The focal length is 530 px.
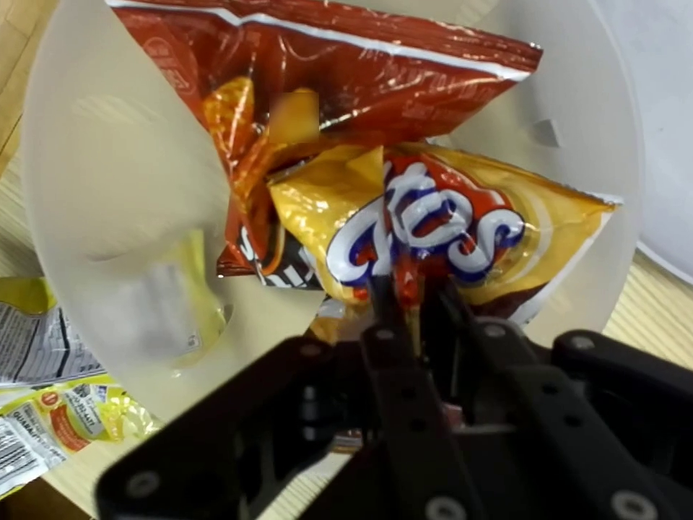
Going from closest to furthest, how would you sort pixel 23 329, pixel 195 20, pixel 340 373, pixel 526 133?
pixel 340 373 → pixel 195 20 → pixel 526 133 → pixel 23 329

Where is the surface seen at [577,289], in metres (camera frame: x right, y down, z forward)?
(0.078, 0.010, 0.185)

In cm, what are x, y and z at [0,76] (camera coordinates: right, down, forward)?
(-69.6, -37.0, 102.2)

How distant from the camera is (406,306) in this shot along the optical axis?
0.150m

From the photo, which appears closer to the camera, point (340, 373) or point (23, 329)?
point (340, 373)

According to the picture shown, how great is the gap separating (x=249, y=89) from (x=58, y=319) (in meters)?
0.173

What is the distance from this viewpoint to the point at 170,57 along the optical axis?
14.7 centimetres

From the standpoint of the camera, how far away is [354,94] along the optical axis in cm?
15.0

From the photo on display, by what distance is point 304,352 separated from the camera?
11.9 centimetres

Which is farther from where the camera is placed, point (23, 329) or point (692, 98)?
point (23, 329)

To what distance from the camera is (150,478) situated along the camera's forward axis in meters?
0.083

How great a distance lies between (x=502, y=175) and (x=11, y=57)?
3.830 feet

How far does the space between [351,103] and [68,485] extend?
314 mm

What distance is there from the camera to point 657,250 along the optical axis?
23.6 cm

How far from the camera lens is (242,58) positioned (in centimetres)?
14.8

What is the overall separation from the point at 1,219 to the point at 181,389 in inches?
6.22

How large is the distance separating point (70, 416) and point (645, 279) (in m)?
0.283

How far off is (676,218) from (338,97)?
0.165 meters

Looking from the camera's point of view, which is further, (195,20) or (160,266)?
(160,266)

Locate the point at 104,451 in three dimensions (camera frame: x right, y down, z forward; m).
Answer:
(-0.148, 0.117, 0.315)

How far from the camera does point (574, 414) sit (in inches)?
3.71

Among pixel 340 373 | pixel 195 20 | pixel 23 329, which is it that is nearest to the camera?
pixel 340 373

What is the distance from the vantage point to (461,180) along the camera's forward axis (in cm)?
15.3
